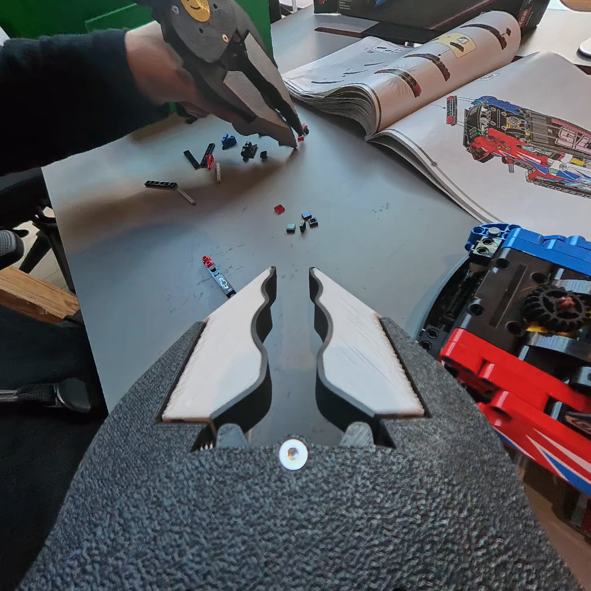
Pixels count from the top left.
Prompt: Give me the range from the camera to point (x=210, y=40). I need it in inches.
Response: Roughly 8.7 in.

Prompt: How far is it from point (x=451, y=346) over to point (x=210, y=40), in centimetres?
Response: The distance is about 30.9 cm.

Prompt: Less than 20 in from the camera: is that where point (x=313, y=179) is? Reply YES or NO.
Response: YES.

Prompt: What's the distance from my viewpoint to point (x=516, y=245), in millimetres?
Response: Looks like 132 mm.

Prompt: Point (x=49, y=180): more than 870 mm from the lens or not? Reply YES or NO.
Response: NO.

